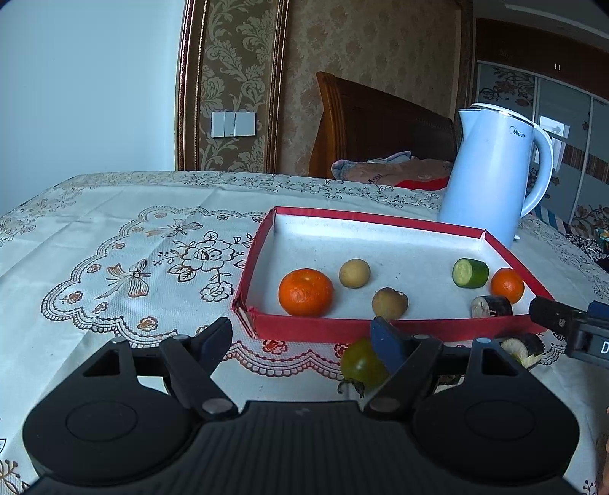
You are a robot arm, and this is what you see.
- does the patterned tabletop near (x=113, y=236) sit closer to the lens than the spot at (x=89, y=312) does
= no
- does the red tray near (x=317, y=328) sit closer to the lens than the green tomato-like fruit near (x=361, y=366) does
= no
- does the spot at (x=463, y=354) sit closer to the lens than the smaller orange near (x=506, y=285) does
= yes
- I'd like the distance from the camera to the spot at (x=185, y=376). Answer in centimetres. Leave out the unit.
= 7.0
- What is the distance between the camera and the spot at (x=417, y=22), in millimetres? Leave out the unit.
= 1395
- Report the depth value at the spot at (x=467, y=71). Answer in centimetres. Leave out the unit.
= 212.8
